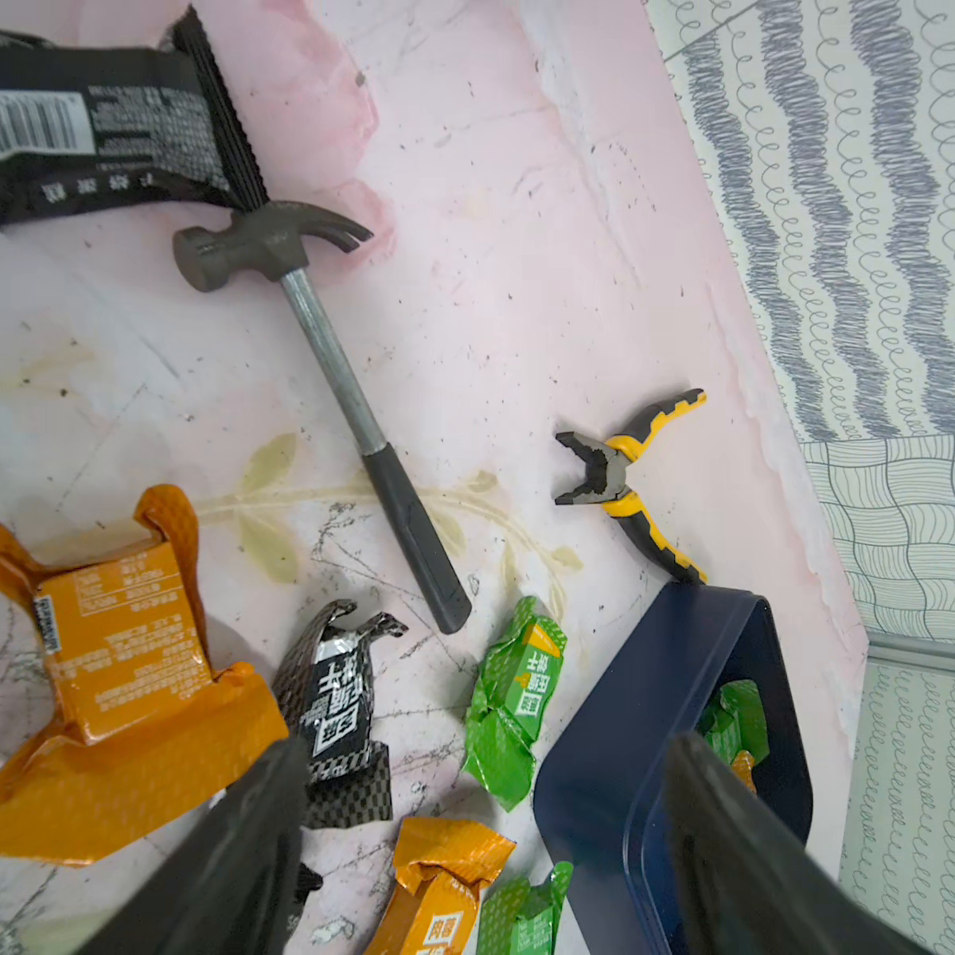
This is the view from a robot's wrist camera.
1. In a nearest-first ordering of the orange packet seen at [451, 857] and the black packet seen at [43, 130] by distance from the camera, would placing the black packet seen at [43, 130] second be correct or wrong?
wrong
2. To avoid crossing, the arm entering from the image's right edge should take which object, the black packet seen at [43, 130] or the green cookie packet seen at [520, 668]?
the green cookie packet
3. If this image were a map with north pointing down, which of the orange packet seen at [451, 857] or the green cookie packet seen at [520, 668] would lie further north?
the orange packet
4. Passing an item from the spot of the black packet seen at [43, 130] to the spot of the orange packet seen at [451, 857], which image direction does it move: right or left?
right
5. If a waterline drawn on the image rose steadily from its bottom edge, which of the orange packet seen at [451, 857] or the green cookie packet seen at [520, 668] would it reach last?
the green cookie packet
